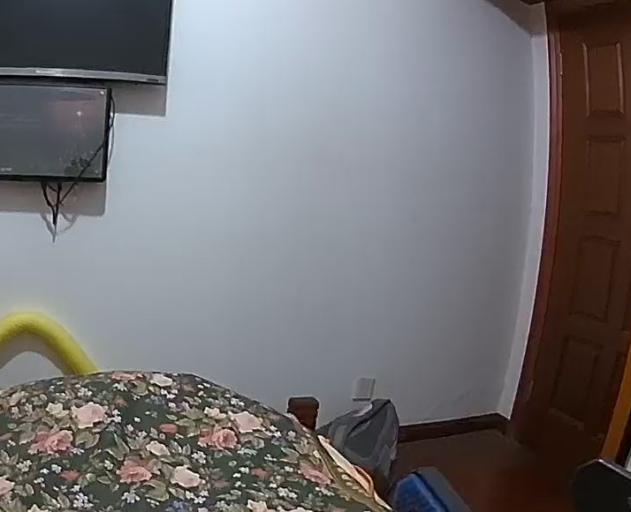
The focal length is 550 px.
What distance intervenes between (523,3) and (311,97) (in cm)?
136.3

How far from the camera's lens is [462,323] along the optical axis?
231.4 cm

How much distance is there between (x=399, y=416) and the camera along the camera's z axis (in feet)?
7.324

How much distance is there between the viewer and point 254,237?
1.805m

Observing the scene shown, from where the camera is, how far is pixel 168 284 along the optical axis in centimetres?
168.1

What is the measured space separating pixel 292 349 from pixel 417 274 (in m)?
0.603

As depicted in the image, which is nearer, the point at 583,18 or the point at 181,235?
the point at 181,235

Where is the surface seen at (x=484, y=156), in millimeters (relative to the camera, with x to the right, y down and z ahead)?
(748, -432, 2262)

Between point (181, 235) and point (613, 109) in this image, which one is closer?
point (181, 235)

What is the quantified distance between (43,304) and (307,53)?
122.6 centimetres

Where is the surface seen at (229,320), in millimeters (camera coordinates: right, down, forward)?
(-287, 217, 1796)

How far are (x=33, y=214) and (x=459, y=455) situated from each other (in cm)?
193.7

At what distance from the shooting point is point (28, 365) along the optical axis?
4.841 ft

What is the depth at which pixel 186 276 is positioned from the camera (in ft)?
5.605

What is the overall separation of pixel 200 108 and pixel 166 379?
102.7 centimetres

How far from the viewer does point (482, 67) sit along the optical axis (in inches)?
87.15

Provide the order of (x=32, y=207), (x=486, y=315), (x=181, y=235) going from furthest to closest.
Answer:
(x=486, y=315)
(x=181, y=235)
(x=32, y=207)

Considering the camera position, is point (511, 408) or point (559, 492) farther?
point (511, 408)

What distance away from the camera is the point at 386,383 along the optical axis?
216.2 centimetres

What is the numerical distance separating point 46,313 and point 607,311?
2.116 m

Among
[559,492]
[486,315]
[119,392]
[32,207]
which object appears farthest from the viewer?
[486,315]

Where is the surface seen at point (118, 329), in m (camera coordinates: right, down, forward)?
(-0.615, 0.230, 1.620)

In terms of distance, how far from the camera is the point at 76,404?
29.80 inches
